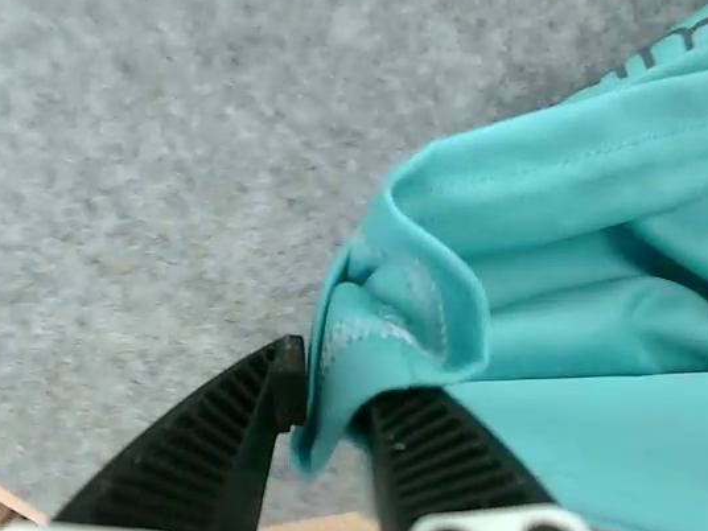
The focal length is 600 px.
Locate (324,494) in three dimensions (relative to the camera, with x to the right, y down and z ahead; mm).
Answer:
(-10, 79, 209)

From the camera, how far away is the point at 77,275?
16.9 centimetres

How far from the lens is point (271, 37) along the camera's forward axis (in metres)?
0.143

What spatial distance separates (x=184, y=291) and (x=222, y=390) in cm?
7.0

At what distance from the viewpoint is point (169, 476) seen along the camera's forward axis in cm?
8.8

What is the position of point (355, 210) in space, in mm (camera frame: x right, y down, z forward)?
(1, -15, 164)

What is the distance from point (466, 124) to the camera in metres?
0.155

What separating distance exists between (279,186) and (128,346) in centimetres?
6.9

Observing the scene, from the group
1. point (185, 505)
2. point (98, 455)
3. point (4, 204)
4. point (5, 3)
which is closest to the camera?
point (185, 505)

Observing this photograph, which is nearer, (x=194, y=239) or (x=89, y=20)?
(x=89, y=20)

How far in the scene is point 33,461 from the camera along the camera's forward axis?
19.7 cm

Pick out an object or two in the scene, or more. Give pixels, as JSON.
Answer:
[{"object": "teal shirt", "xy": [584, 245]}]

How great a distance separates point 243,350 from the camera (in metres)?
0.182

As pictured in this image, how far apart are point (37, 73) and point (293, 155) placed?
0.066 meters

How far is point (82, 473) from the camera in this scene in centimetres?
20.0

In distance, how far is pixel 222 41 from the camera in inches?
5.64

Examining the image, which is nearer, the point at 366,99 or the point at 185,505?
the point at 185,505

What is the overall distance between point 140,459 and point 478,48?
0.385 ft
